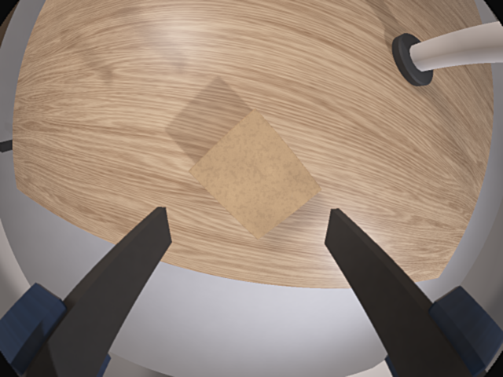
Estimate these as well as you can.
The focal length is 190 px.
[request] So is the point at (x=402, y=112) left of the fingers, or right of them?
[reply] Right.
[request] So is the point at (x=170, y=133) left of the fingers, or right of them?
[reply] Left.
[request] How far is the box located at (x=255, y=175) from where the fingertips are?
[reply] 0.086 meters.
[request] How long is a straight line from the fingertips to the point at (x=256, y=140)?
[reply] 0.096 meters.
